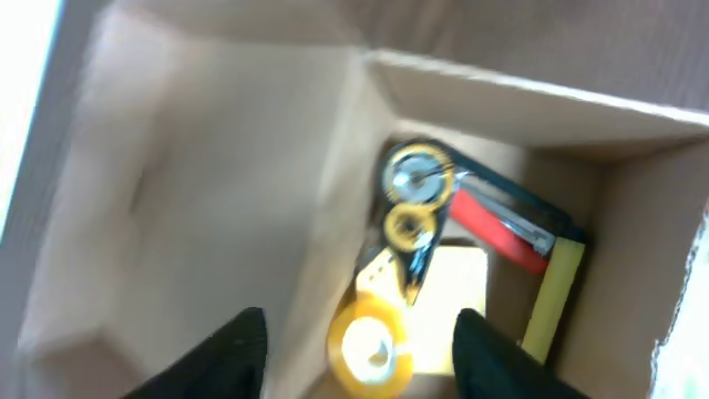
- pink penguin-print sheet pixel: not in the image
- camera depth of the yellow tape roll: 22.1 centimetres
- nearest to cam (pixel (238, 132)|pixel (387, 333)): pixel (238, 132)
